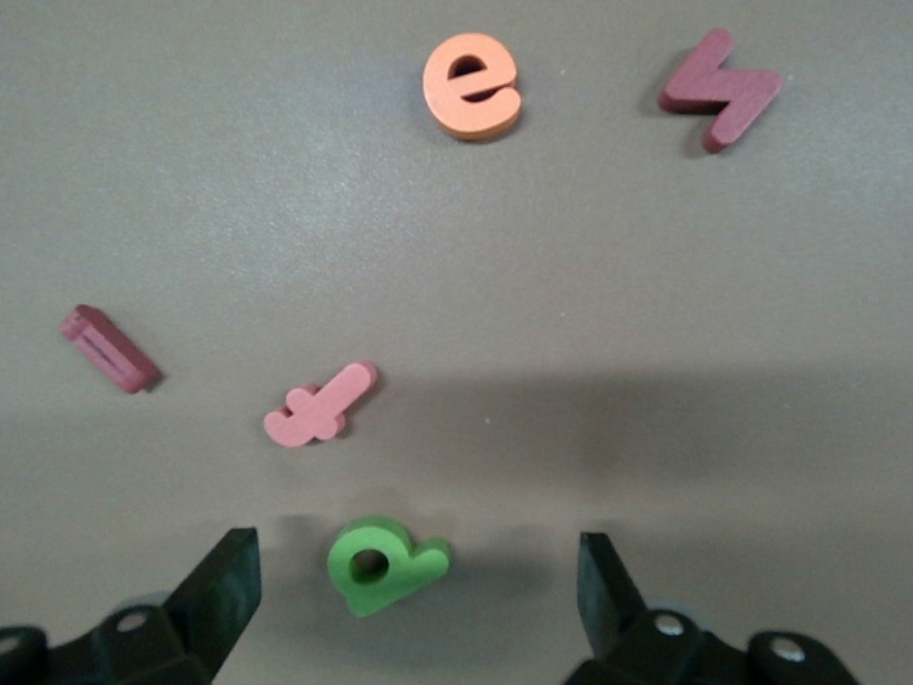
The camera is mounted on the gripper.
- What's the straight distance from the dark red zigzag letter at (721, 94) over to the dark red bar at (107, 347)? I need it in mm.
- 181 millimetres.
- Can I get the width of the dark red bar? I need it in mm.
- 11 millimetres.
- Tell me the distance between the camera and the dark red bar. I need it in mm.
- 155 millimetres.
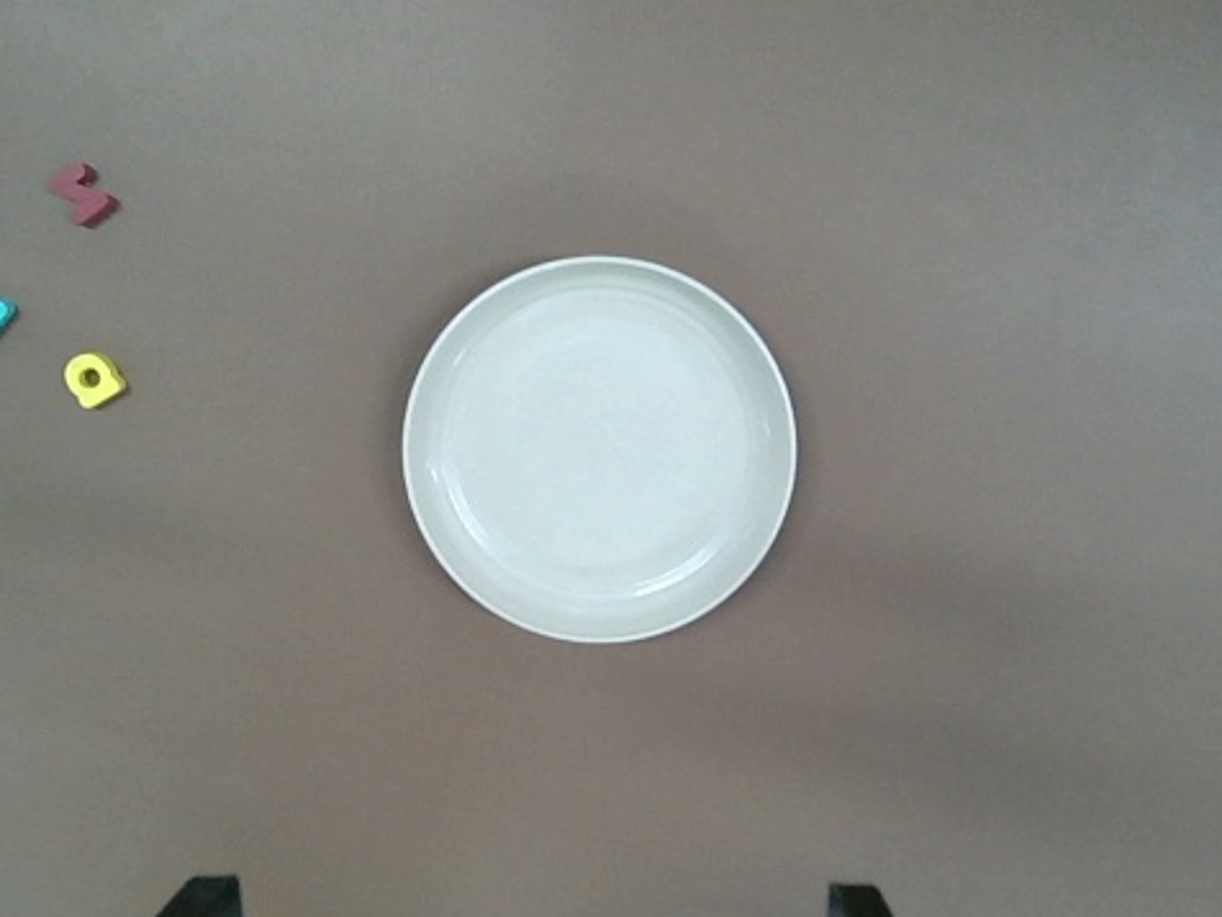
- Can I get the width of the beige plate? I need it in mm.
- 199 millimetres.
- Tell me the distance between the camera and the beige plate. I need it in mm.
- 519 millimetres.
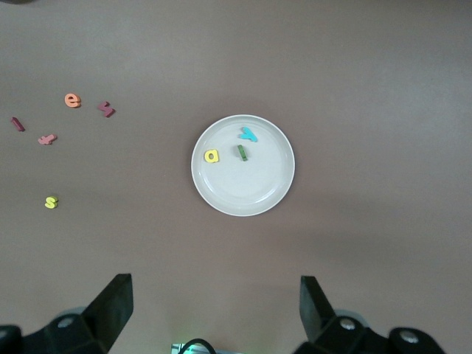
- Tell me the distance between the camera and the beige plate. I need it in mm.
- 577 millimetres.
